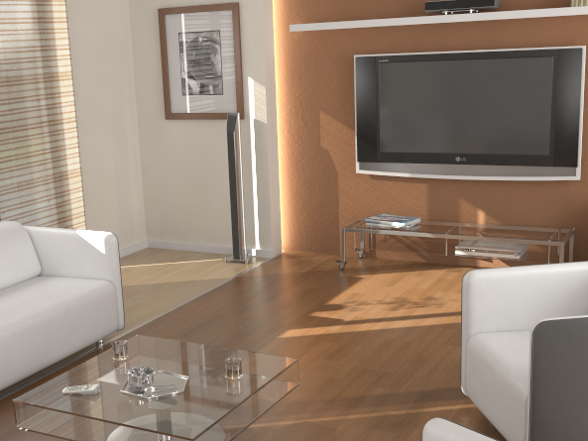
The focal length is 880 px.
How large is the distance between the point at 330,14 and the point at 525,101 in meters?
1.59

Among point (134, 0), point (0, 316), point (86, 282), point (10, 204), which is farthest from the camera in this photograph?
point (134, 0)

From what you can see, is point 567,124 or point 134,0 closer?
point 567,124

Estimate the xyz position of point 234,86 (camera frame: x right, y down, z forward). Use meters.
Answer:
(-0.47, -1.04, 6.89)

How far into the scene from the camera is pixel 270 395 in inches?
148

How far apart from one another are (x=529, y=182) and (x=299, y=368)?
8.28 feet

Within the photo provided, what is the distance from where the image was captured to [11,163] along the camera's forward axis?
6016mm

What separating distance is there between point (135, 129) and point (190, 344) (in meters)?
3.52

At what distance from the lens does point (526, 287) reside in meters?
4.04

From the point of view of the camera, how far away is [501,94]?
6.20 meters

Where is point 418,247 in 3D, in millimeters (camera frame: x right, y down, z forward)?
(900, 196, 6482)

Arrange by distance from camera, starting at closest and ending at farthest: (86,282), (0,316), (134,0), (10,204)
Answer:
1. (0,316)
2. (86,282)
3. (10,204)
4. (134,0)

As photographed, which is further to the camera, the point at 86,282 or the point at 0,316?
the point at 86,282

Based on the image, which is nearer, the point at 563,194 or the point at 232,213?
the point at 563,194

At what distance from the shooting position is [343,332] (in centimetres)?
523

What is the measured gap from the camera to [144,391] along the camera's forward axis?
143 inches

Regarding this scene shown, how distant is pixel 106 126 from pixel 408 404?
3828 mm

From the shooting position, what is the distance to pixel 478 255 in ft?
20.3

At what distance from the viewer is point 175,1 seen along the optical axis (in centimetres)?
698

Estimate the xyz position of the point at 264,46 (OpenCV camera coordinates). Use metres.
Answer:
(-0.23, -1.32, 6.73)

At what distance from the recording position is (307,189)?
708cm

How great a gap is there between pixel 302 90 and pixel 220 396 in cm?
379

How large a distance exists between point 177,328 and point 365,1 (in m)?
2.84
